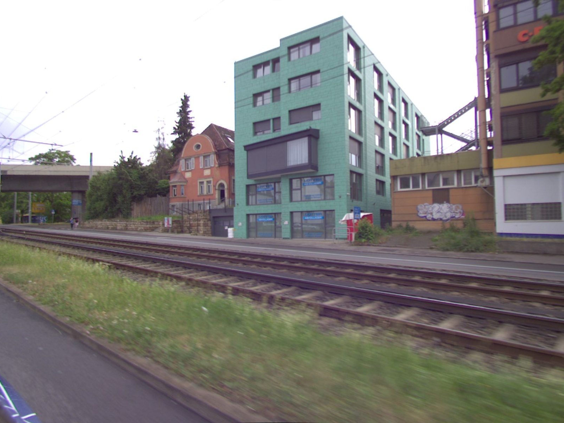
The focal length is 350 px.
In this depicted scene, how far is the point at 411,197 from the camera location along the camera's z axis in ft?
93.0

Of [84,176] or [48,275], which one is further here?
[84,176]

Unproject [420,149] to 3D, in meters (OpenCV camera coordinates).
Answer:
(21.10, -9.24, 53.89)

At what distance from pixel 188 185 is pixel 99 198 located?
16.1m

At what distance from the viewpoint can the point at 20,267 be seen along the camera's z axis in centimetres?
973

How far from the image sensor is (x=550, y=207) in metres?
20.2

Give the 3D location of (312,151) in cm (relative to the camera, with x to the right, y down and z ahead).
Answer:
(251, -491, 2956)

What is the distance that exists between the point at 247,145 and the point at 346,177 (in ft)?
39.1

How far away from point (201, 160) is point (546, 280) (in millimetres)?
41363

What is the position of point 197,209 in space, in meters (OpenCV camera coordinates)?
(-10.96, -0.24, 45.52)

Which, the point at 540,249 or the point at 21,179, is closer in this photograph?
the point at 540,249

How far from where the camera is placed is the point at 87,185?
65.2m

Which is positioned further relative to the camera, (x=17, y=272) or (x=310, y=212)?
(x=310, y=212)

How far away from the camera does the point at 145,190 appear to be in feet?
151

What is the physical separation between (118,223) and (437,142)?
3879cm

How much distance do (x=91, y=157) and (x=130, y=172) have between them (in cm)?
1664

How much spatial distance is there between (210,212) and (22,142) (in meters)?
18.1

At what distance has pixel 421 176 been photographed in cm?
2820

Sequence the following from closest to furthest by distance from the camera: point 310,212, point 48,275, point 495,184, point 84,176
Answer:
point 48,275 < point 495,184 < point 310,212 < point 84,176

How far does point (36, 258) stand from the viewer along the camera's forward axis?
387 inches

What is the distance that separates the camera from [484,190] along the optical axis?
24.6m

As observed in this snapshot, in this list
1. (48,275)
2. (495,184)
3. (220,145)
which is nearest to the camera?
(48,275)

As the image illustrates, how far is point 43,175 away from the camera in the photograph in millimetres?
60228
